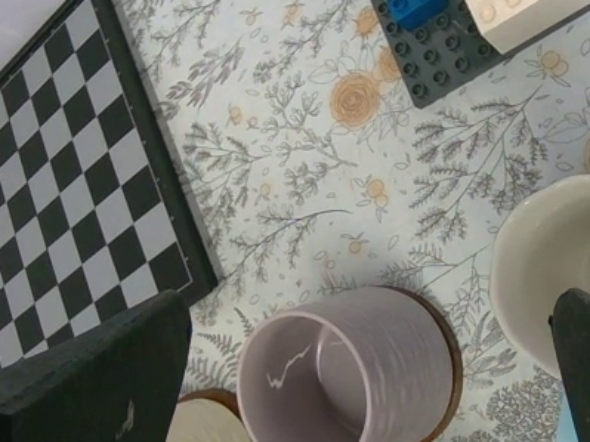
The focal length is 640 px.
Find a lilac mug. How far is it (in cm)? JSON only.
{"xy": [309, 402], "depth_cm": 40.7}
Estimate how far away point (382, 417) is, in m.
0.323
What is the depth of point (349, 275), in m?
0.441
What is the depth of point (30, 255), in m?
0.582
